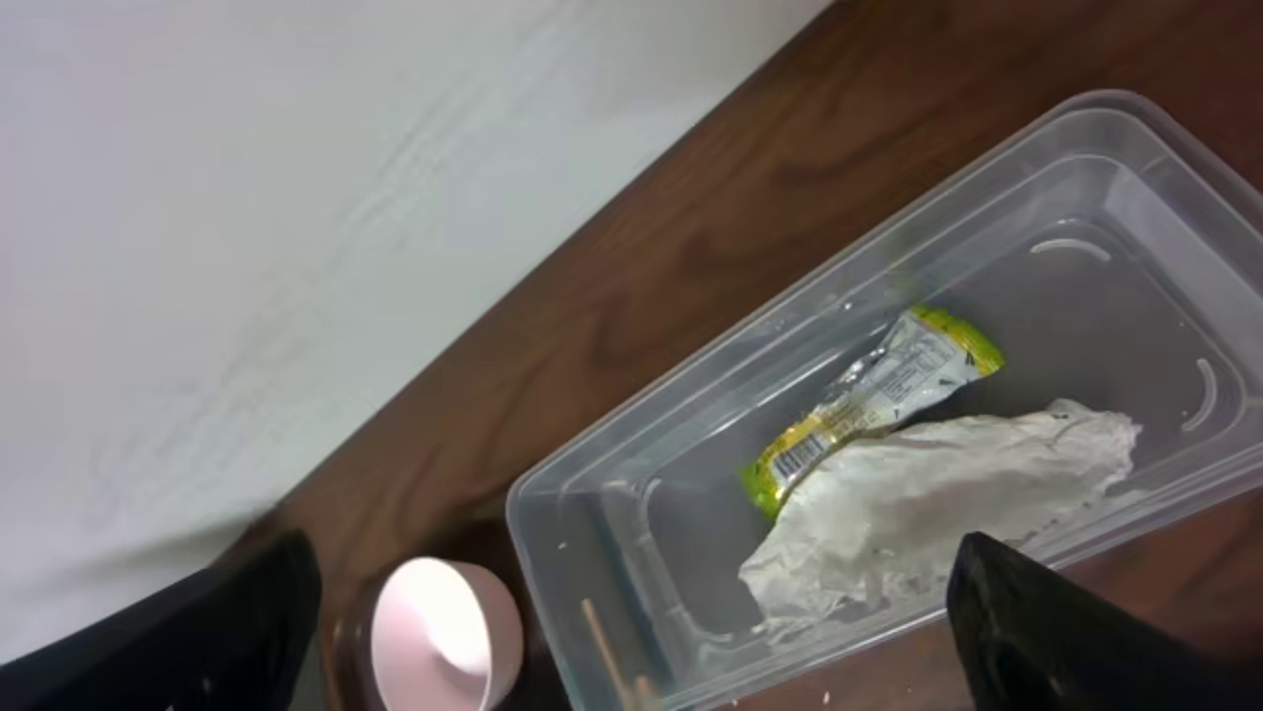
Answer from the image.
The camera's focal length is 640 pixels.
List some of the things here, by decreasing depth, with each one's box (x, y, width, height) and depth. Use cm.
pink cup: [371, 559, 152, 152], 47.3 cm
yellow snack wrapper: [740, 306, 264, 213], 30.2 cm
crumpled white paper: [740, 399, 401, 227], 29.8 cm
clear plastic container: [507, 91, 756, 618], 28.5 cm

